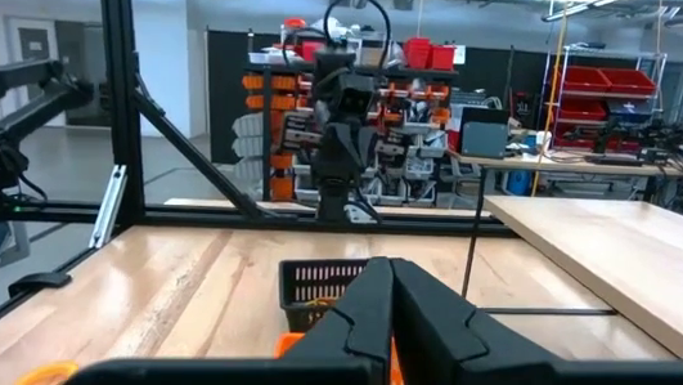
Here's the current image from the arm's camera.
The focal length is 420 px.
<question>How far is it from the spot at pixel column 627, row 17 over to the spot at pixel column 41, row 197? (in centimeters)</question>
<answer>501.8 cm.</answer>
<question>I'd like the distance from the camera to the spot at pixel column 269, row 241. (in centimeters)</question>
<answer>69.0 cm.</answer>
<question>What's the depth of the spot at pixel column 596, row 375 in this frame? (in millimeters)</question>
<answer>34 mm.</answer>
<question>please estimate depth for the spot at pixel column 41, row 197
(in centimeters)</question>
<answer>77.9 cm.</answer>
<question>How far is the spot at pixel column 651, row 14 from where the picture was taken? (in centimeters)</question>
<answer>401.7 cm.</answer>
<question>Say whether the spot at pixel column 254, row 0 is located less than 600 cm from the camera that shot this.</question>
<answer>Yep.</answer>
